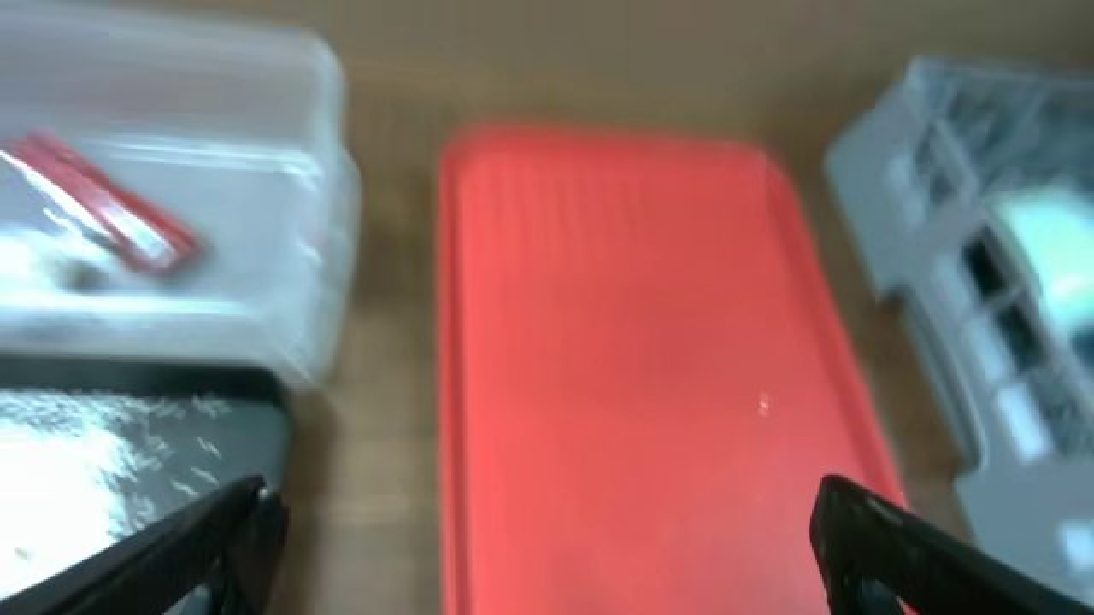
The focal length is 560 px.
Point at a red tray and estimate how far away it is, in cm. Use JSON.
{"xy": [655, 402], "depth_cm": 37.3}
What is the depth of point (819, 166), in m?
0.522
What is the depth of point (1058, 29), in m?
0.509
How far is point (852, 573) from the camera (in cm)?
8.3
